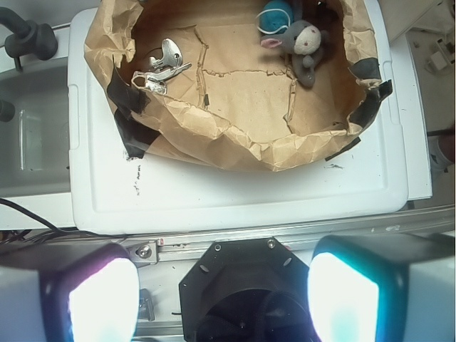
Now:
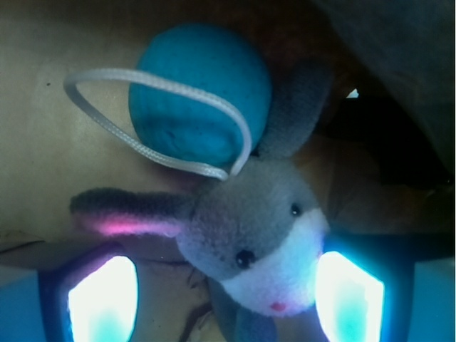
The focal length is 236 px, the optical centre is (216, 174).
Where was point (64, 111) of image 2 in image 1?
[233, 35]
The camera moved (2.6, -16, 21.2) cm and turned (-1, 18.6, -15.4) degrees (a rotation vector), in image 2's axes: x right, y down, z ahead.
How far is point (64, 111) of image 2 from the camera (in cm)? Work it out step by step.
Same point in image 1: (233, 35)
Lens distortion: too large to triangulate
Depth ≈ 7.6 cm
